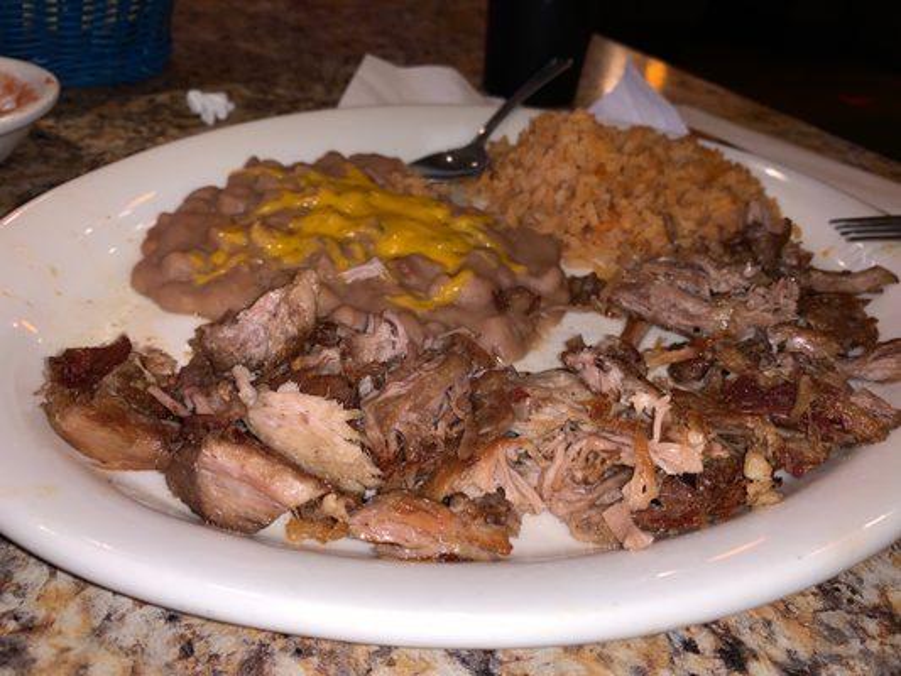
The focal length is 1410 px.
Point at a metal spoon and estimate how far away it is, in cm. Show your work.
Location: (477, 146)
Edge pixels: (428, 178), (572, 59)
Apparent size = sqrt((572 - 428)^2 + (178 - 59)^2) = 187 px
Real size: about 7.9 cm
Distance = focal length * real size / apparent size = 1410 * 7.9 / 187 = 59.6 cm
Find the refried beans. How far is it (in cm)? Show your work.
Location: (355, 250)
Edge pixels: (152, 227), (565, 281)
Apparent size = sqrt((565 - 152)^2 + (281 - 227)^2) = 417 px
Real size: about 15.1 cm
Distance = focal length * real size / apparent size = 1410 * 15.1 / 417 = 51.1 cm
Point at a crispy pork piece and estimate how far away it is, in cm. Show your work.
Location: (704, 296)
Edge pixels: (611, 289), (797, 303)
Apparent size = sqrt((797 - 611)^2 + (303 - 289)^2) = 187 px
Real size: about 6.7 cm
Distance = focal length * real size / apparent size = 1410 * 6.7 / 187 = 50.5 cm
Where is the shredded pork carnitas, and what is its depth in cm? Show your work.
Location: (497, 419)
Edge pixels: (71, 440), (896, 372)
Apparent size = sqrt((896 - 71)^2 + (440 - 372)^2) = 828 px
Real size: about 25.2 cm
Distance = focal length * real size / apparent size = 1410 * 25.2 / 828 = 42.9 cm
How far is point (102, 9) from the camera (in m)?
0.634
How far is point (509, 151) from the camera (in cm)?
60.8
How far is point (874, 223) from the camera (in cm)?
54.7
